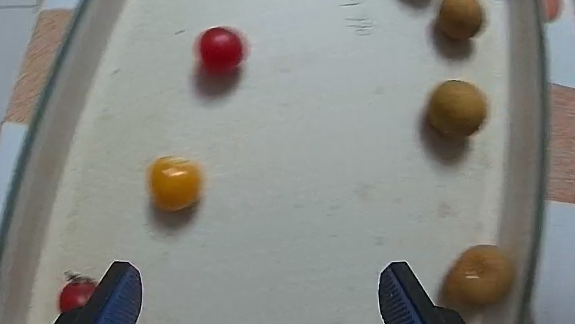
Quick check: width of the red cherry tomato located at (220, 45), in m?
Something like 0.019 meters.
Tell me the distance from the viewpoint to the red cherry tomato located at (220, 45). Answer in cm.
It's 16.8 centimeters away.
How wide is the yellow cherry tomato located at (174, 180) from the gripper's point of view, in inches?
Maybe 0.8 inches.
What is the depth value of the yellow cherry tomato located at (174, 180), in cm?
15.5 centimeters.
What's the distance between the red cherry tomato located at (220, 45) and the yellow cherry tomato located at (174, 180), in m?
Roughly 0.058 meters.
